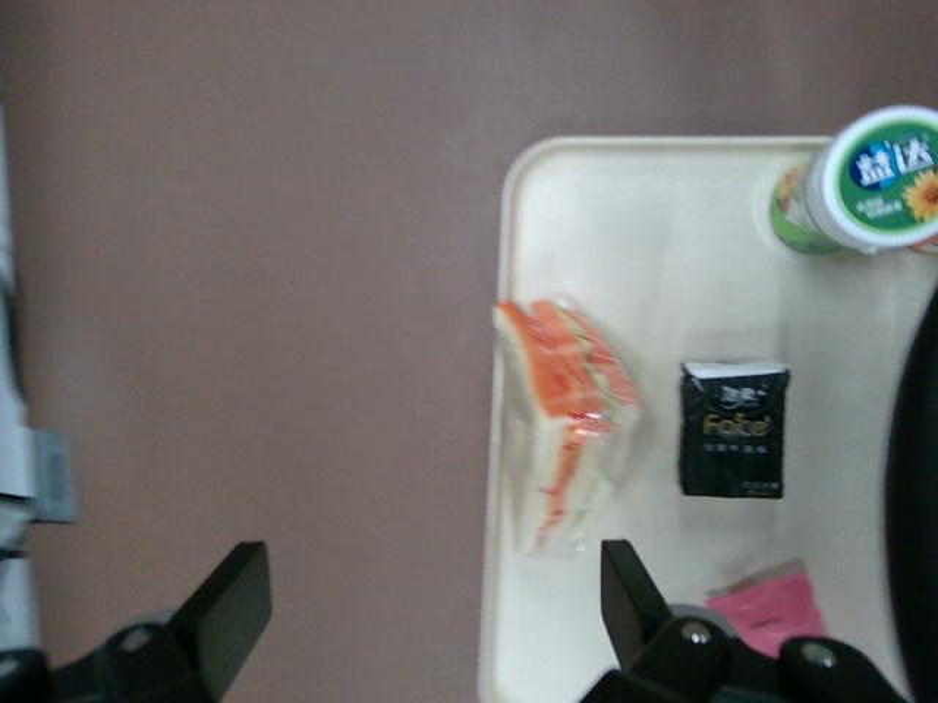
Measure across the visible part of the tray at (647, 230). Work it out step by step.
True size: about 27.2 cm
Opposite edges: (701, 603), (724, 137)
Apparent size = sqrt((724 - 701)^2 + (603 - 137)^2) = 467 px
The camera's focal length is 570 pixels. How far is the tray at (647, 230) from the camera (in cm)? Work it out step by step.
Depth = focal length * true size / apparent size = 570 * 27.2 / 467 = 33.2 cm
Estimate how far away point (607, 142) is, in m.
0.315
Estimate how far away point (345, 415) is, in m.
0.378
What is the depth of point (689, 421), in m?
0.304
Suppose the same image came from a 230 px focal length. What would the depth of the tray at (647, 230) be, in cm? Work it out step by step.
Depth = focal length * true size / apparent size = 230 * 27.2 / 467 = 13.4 cm
